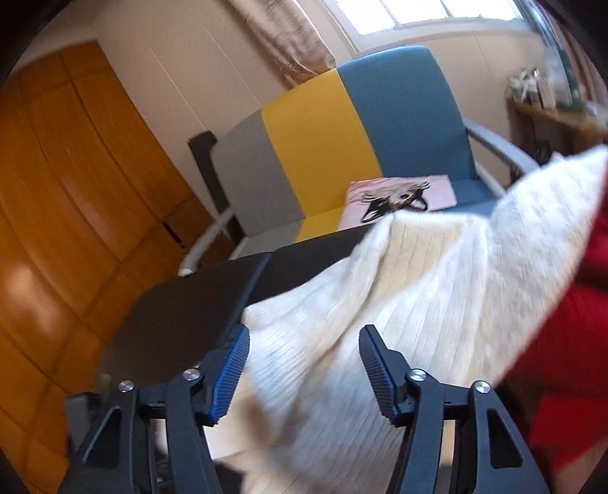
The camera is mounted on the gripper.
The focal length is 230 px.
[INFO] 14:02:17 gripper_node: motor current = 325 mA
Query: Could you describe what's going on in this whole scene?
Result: A gripper with two fingers is at the bottom of the view, close to a white, fuzzy-looking cloth. Behind it is a striped seat with a pink printed item resting on it, below a window. Wooden panelling stands on the left, and something red is on the right.
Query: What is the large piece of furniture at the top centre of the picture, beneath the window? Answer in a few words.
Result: A striped chair with armrests
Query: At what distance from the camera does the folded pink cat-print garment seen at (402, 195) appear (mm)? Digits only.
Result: 660
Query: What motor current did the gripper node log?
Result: 325 mA
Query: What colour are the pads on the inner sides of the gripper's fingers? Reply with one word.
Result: Blue
